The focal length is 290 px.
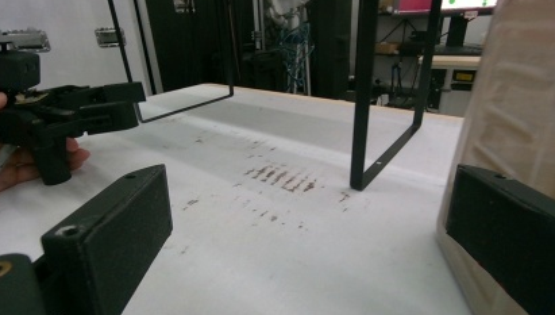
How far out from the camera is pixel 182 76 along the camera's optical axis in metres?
2.037

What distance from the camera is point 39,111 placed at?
25.0 centimetres

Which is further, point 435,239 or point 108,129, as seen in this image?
point 108,129

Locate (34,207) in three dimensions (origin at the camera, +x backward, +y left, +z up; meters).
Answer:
(-0.258, 0.214, -0.044)

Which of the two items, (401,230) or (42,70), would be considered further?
(42,70)

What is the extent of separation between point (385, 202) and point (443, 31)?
3.037 m

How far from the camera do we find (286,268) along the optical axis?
0.599 ft

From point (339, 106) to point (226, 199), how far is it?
31.2 cm

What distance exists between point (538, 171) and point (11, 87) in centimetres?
36.1

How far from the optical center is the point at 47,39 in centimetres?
151.0

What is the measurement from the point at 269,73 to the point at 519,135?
208.6cm

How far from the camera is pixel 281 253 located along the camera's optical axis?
0.636 feet

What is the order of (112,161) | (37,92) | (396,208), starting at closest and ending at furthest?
(396,208), (37,92), (112,161)

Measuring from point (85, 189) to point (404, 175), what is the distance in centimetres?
30.7

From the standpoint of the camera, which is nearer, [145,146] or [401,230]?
[401,230]

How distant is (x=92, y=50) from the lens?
166.0 centimetres

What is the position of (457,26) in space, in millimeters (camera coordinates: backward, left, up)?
(-1402, -870, 635)

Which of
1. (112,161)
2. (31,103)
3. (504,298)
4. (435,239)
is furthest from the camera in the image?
(112,161)

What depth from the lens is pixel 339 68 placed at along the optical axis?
254.0 cm

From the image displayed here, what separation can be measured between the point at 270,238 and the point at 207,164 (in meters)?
0.143

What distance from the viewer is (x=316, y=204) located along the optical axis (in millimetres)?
243

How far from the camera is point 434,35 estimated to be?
34.7cm

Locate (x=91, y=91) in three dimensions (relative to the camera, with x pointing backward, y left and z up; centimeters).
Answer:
(-31.9, 20.2, 7.2)
